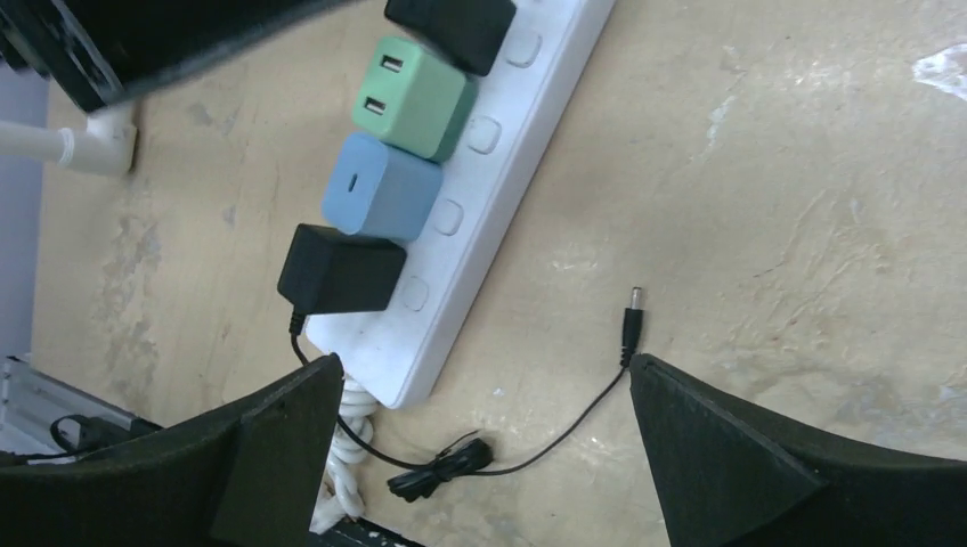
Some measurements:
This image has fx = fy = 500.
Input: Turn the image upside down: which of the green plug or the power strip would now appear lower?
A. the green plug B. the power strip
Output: A
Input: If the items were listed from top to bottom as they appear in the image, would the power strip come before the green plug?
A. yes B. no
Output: B
